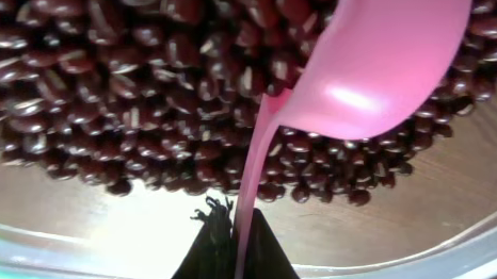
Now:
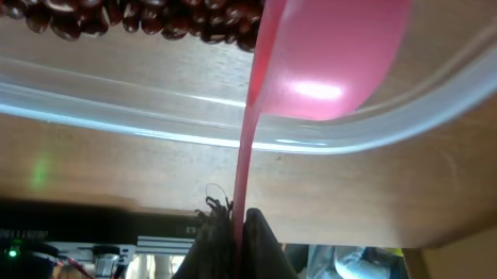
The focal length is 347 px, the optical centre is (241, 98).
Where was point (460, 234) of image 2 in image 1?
out of view
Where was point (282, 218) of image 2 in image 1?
out of view
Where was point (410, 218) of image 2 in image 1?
out of view
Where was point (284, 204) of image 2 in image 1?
out of view
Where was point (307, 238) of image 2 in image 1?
out of view
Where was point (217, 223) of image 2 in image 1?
on the gripper
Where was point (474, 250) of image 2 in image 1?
out of view
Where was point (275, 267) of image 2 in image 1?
on the gripper
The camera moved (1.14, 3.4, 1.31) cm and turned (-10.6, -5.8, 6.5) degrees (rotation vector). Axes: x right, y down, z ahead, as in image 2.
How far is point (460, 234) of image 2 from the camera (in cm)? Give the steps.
Match in image 1: out of view, so can't triangulate
Estimated depth ≈ 46.7 cm
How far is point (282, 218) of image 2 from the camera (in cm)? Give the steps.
Match in image 1: out of view, so can't triangulate
Estimated depth ≈ 37.0 cm
